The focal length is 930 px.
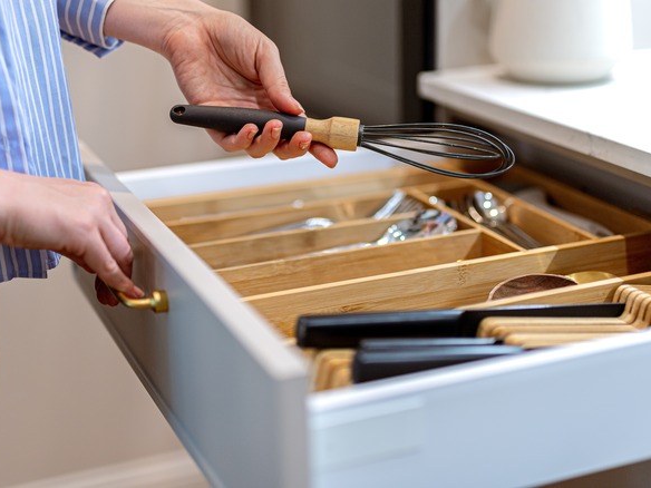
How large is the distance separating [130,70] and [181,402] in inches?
36.0

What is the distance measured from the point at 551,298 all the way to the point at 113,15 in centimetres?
53

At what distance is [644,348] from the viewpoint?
1.94 feet

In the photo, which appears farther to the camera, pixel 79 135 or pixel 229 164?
pixel 79 135

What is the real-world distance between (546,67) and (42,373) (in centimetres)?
97

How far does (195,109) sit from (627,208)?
0.49m

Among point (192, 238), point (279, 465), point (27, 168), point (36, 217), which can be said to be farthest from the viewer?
point (192, 238)

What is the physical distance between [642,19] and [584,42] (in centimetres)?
25

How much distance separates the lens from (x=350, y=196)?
3.57 ft

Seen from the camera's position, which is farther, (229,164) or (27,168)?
(229,164)

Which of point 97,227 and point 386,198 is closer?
point 97,227

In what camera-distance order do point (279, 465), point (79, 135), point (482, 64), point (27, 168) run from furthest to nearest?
point (79, 135), point (482, 64), point (27, 168), point (279, 465)

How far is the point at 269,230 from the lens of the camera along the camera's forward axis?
3.31 feet

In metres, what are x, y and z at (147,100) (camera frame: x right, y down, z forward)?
(-0.29, -0.24, 1.53)

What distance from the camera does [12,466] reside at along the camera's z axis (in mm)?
1592

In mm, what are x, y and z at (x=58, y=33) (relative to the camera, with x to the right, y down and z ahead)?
(-238, -187, 830)

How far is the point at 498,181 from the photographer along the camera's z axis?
1.14 metres

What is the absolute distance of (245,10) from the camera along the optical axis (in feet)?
5.00

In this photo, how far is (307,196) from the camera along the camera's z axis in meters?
1.08

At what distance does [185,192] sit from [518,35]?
0.44 metres

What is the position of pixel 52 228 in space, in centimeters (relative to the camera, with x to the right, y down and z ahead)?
(-19, -1, 64)

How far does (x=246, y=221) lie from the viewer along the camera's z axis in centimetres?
100

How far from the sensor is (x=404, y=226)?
38.5 inches
